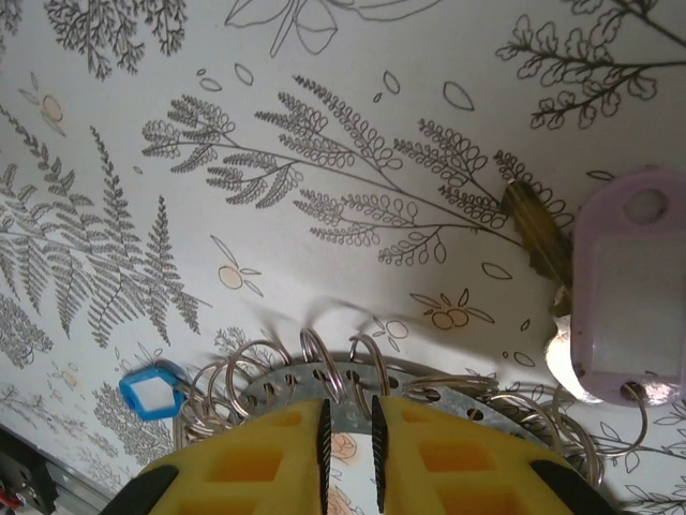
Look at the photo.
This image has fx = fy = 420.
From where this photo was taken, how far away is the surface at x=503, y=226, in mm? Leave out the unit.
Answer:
85
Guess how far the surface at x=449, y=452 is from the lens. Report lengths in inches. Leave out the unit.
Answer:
2.8
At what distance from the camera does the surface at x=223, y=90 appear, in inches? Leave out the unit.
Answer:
3.8
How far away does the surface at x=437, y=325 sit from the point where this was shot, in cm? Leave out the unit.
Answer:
10.2
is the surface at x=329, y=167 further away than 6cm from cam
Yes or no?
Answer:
yes
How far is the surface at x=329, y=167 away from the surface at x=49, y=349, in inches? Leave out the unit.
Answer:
7.4
